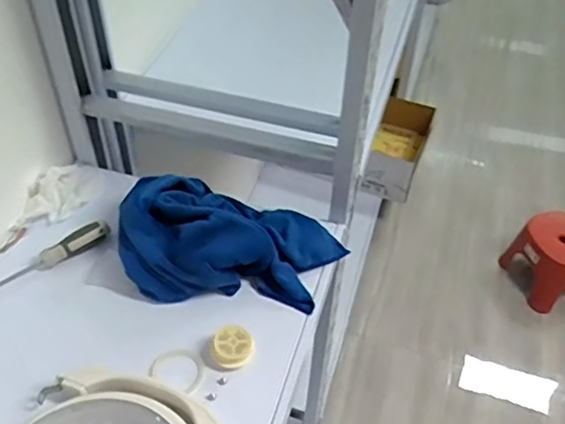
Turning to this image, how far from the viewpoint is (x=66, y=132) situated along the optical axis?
0.855m

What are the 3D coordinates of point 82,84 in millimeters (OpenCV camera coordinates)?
(-272, -174, 819)

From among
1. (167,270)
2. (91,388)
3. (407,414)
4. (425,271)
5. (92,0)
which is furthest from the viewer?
(425,271)

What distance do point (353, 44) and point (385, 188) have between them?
1.442 meters

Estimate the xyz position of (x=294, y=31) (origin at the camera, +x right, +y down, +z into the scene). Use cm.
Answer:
(1.4, -21.0, 70.0)

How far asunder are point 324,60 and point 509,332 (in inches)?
65.57

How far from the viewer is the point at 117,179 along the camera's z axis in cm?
89.0

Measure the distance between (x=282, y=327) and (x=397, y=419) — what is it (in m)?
1.190

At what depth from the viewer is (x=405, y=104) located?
7.293 ft

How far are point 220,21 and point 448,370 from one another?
1474 mm

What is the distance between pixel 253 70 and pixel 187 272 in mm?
286

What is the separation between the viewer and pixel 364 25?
2.040 ft

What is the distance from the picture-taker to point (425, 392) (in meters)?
1.834

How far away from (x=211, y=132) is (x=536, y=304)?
4.931 feet

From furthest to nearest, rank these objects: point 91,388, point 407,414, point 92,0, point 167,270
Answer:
point 407,414 > point 92,0 > point 167,270 > point 91,388

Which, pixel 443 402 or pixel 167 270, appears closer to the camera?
pixel 167 270

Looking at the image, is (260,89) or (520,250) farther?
(520,250)

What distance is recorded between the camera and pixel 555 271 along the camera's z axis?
1861 millimetres

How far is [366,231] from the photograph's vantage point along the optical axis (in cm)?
202.9

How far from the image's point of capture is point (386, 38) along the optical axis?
1124 mm

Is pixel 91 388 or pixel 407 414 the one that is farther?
pixel 407 414

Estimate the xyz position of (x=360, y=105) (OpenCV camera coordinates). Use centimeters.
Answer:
(9.2, -12.6, 70.8)

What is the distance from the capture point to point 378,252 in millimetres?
2048
